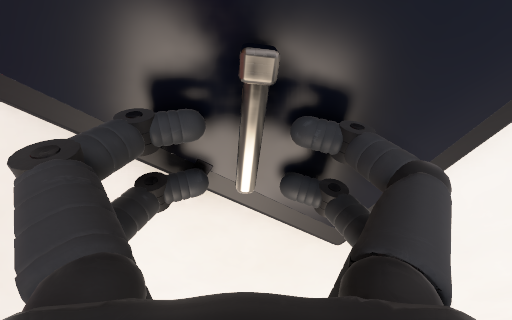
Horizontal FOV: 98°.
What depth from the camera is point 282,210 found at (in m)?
0.158

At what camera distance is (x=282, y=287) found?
249 mm

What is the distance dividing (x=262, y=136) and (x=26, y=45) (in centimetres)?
11.0

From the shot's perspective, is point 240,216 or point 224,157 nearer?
point 224,157

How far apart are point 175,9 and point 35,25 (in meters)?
0.058

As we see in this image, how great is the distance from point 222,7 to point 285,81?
1.57 inches

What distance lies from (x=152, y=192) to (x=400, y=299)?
0.105m

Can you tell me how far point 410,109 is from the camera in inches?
4.53

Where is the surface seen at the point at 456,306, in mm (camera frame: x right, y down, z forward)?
(260, 190, 288)

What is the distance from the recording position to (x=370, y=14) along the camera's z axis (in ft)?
0.298

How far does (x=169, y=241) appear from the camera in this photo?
19.6cm

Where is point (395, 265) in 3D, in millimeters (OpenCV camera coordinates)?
(28, 21, 45)

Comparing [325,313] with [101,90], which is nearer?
[325,313]

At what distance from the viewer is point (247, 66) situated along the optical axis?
8.7cm

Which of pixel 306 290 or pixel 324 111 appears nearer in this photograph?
pixel 324 111

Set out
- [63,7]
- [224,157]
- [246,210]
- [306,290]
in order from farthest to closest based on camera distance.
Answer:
[306,290]
[246,210]
[224,157]
[63,7]

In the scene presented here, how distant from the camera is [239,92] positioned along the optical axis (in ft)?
0.354

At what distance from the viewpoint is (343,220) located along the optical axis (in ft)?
0.355

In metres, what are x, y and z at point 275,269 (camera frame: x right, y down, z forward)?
(0.020, 0.112, 0.227)

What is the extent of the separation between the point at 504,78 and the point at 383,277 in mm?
131

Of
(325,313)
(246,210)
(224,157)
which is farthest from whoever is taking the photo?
(246,210)

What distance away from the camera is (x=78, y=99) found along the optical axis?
0.354ft

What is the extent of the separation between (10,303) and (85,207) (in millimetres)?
350
